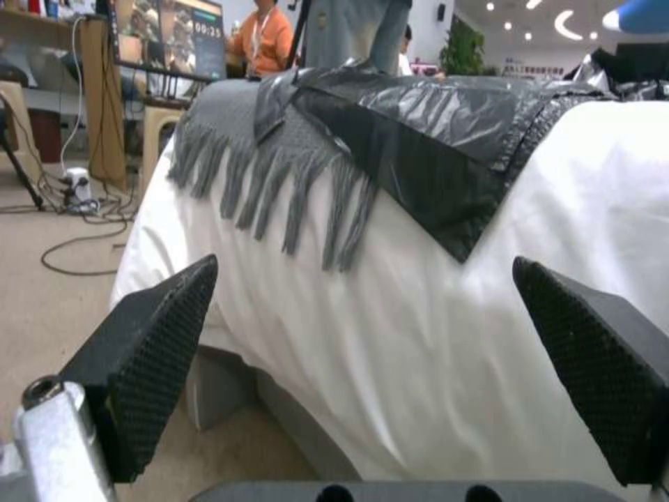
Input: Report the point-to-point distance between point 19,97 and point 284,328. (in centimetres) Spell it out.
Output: one hundred seventy-nine centimetres
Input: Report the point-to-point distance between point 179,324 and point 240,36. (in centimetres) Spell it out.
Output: two hundred twenty-five centimetres
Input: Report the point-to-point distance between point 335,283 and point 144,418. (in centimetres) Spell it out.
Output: twenty-five centimetres
